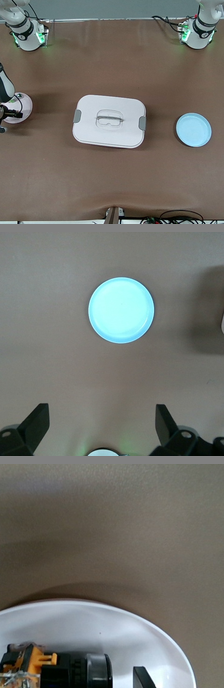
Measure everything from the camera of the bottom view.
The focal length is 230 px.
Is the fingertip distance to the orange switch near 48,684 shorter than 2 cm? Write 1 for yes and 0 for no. 0
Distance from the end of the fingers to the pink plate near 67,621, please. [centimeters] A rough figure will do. about 4 cm
